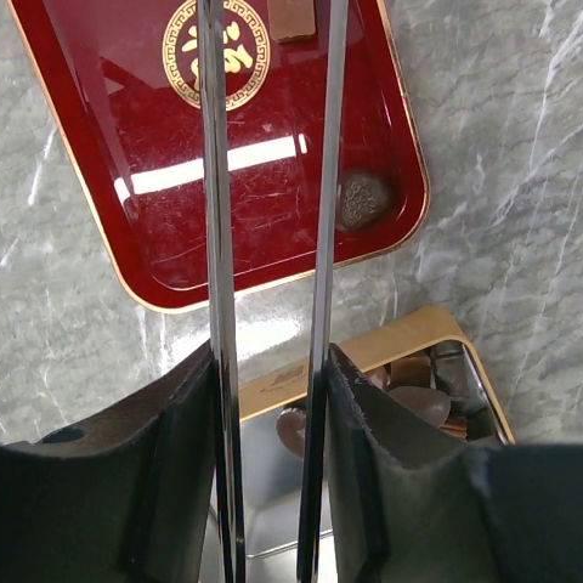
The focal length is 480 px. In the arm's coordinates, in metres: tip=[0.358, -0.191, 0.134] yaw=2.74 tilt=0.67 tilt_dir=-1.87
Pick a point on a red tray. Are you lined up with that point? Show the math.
Red tray: pixel (114, 60)
Where the gripper would land, going straight down: (302, 280)
Error right in the image: about -0.098 m
Error up in the image: about 0.115 m
Image right, in the arm's axes = (cos(yaw), sin(yaw)) = (cos(2.74), sin(2.74)) = (-0.920, 0.391)
Image up, in the arm's axes = (-sin(yaw), cos(yaw)) = (-0.391, -0.920)
Move = error right * image right + error up * image up = -0.098 * (-0.920, 0.391) + 0.115 * (-0.391, -0.920) = (0.045, -0.144) m
Target = tip + move = (0.358, -0.191) + (0.045, -0.144) = (0.403, -0.335) m
Distance to move = sqrt(0.045^2 + (-0.144)^2) = 0.151 m
Lined up (within 0.02 m)? 0.151 >= 0.02, so no
